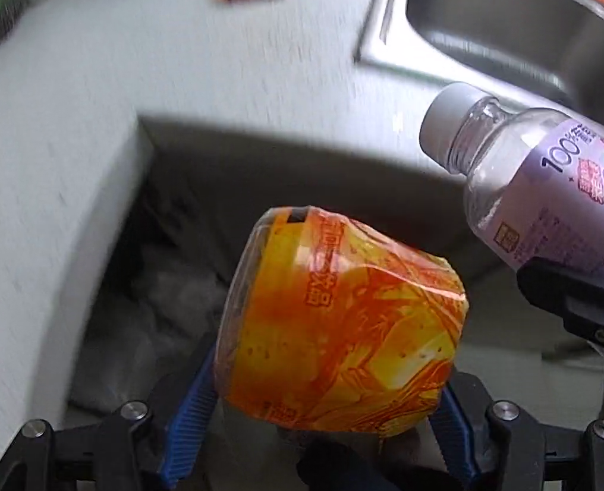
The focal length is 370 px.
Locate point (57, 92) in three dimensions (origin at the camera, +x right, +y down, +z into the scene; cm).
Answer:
(-22.6, -14.0, 25.8)

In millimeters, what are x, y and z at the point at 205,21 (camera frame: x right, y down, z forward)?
(-91, -207, 282)

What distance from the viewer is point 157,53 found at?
267 mm

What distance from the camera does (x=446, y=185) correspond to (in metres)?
0.227

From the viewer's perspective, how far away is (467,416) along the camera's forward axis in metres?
0.071

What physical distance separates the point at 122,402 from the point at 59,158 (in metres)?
0.390

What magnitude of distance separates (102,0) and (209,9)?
170 millimetres

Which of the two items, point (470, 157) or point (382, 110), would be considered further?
point (382, 110)

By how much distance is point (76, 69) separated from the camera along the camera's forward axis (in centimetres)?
26.7

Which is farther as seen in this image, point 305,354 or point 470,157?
point 470,157

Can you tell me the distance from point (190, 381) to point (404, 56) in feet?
0.899

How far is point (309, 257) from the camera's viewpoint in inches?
3.25

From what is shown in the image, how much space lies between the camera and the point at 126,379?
479 millimetres

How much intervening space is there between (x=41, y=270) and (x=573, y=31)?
75.6cm

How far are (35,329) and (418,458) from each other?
86.0 centimetres

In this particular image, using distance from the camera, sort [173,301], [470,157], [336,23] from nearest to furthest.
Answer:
[470,157]
[336,23]
[173,301]

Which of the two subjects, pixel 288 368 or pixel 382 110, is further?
pixel 382 110

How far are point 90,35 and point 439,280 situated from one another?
40.0 centimetres

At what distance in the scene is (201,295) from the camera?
2.297 feet

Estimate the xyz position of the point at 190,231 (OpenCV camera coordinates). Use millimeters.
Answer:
(-163, -20, 514)

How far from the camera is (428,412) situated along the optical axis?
0.276 ft

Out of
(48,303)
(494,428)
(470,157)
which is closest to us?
(494,428)

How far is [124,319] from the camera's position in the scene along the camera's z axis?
52.2 cm
